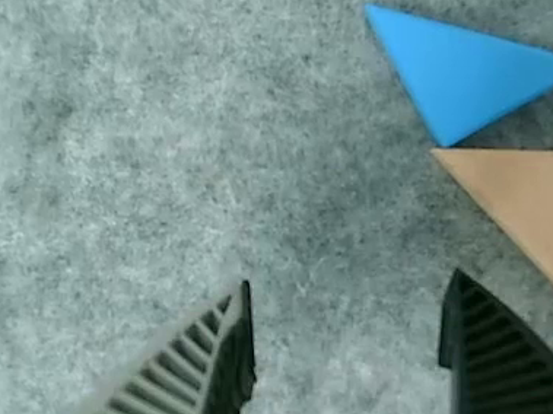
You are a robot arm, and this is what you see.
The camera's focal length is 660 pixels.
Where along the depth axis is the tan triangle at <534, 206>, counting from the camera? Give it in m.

Approximately 0.133 m.

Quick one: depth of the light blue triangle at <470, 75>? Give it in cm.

13.4 cm, roughly.

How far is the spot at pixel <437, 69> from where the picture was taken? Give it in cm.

Maybe 13.5 cm.

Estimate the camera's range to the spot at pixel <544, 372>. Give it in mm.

Close to 94 mm.

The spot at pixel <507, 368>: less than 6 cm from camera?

no

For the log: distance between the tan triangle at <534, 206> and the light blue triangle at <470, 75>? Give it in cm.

approx 3.0 cm

